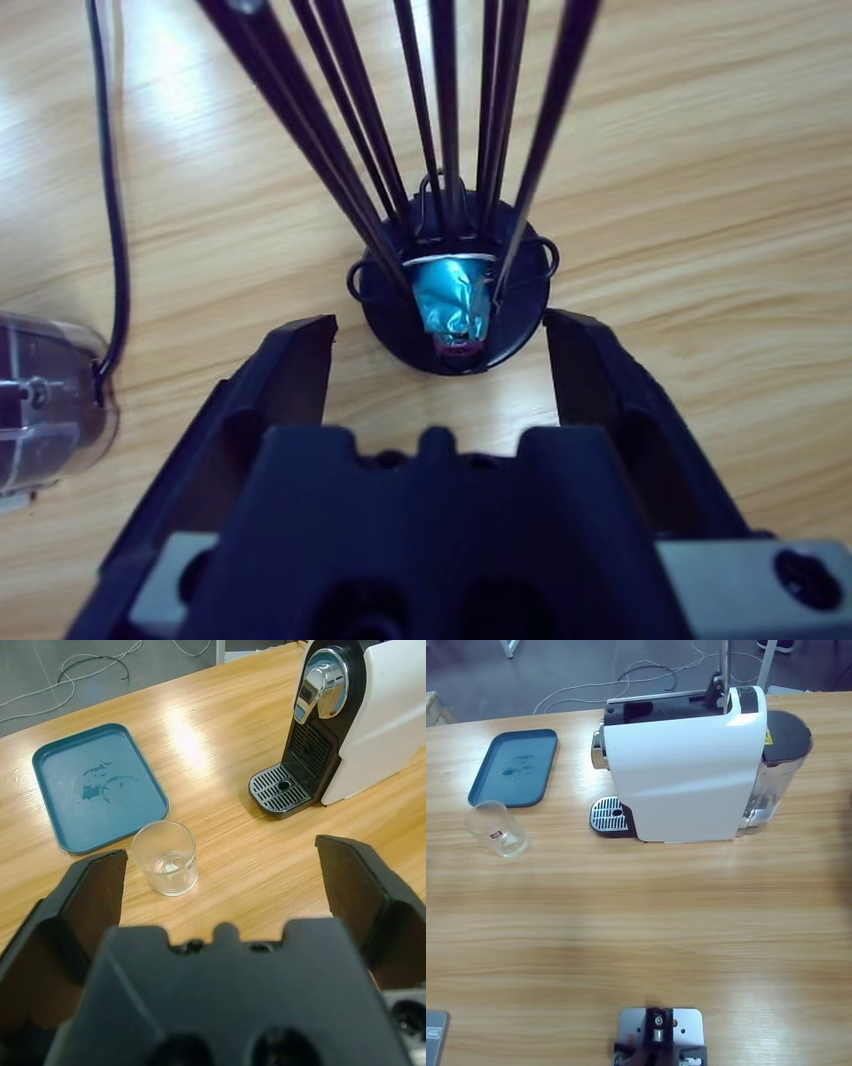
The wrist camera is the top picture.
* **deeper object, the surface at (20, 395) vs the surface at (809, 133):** the surface at (809, 133)
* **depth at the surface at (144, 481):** 23 centimeters
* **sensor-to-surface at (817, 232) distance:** 23 centimeters
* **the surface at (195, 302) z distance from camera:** 25 centimeters
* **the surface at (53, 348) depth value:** 21 centimeters
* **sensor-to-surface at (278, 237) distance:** 25 centimeters
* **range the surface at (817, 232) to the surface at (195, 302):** 38 centimeters
